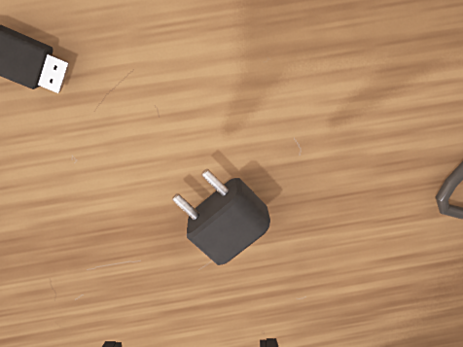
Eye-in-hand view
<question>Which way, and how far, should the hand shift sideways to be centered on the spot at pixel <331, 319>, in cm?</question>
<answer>For the spot at pixel <331, 319>: 6.7 cm to the right.</answer>
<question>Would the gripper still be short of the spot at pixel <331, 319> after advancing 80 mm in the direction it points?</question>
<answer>Yes</answer>
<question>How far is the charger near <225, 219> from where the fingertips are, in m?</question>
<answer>approx 0.073 m</answer>
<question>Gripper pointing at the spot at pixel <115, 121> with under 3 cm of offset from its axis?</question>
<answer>No</answer>
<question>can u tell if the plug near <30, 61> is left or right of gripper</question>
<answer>Left, judging by the image.</answer>
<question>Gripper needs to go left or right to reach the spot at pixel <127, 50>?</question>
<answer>Hmm, left.</answer>
